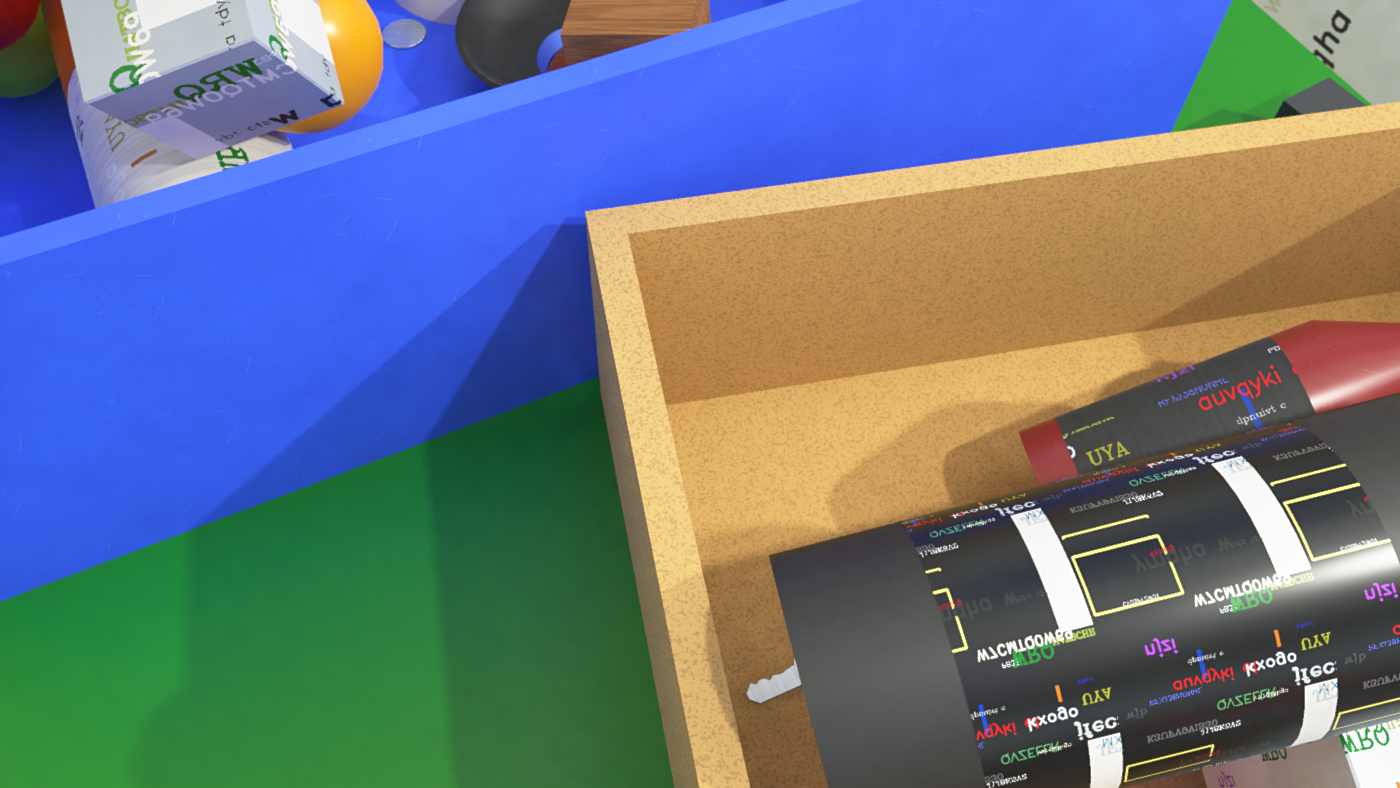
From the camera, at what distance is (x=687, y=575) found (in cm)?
36.3

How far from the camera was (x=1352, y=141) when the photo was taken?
0.479 meters

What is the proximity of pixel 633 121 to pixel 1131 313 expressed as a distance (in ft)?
0.846

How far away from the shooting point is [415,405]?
50.5cm

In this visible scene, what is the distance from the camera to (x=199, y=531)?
501 mm

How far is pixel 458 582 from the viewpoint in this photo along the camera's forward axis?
0.491m

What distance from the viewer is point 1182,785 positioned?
1.468ft

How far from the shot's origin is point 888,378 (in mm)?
548

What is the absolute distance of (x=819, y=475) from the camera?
1.702 ft

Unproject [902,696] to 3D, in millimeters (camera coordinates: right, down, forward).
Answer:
(52, 78, 311)

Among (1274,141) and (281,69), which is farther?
(1274,141)

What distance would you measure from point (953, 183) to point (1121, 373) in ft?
0.504

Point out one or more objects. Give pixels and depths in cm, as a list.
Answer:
- coin (404, 34): 67.0 cm

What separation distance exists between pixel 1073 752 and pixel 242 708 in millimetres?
309

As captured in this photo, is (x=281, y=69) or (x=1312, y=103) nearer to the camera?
(x=281, y=69)

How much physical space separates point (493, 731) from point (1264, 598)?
278mm

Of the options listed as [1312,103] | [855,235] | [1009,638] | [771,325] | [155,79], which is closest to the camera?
[1009,638]

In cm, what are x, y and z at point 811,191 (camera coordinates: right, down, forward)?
(4.2, -7.6, 45.2)
